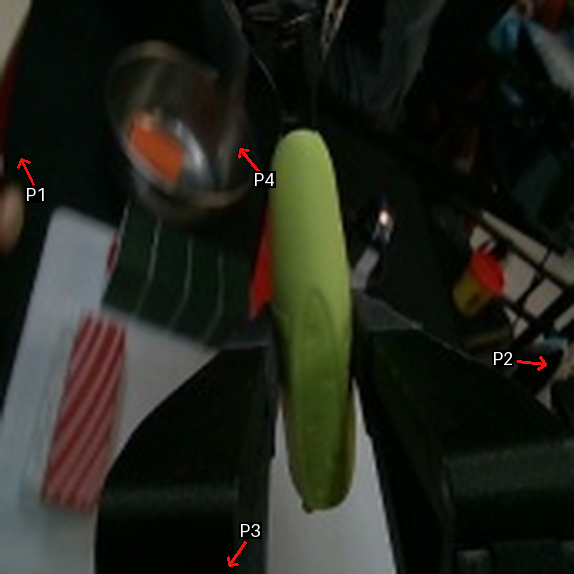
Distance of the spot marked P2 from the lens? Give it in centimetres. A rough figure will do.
156

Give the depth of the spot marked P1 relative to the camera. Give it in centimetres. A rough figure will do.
35

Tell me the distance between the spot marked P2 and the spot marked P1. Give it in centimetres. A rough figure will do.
155

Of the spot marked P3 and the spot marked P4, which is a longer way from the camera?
spot marked P4

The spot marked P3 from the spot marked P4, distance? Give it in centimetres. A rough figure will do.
36

